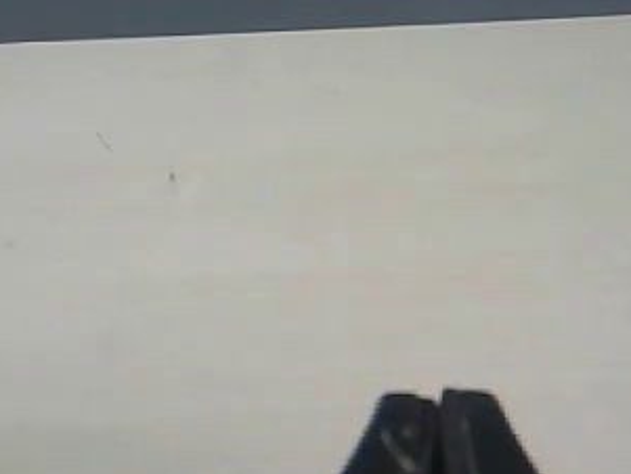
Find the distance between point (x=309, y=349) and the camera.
39.7 cm

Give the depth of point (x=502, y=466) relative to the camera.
9.7 cm

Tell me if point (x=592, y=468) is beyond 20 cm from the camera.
Yes

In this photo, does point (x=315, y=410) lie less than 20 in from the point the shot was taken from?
Yes

